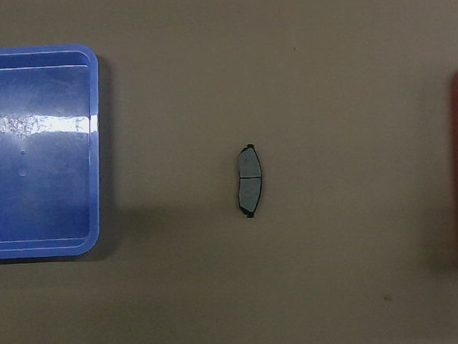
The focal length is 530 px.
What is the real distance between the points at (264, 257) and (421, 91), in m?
0.370
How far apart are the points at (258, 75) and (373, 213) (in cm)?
29.3
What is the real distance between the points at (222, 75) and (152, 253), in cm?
30.9
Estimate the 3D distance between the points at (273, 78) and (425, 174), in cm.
29.2
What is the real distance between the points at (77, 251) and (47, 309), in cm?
10.6
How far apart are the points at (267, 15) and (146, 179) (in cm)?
33.4
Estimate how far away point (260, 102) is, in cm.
87.5
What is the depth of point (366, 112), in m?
0.872
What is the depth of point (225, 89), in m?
0.876
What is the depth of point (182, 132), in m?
0.870
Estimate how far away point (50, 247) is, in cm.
82.3
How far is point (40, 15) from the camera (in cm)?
88.5
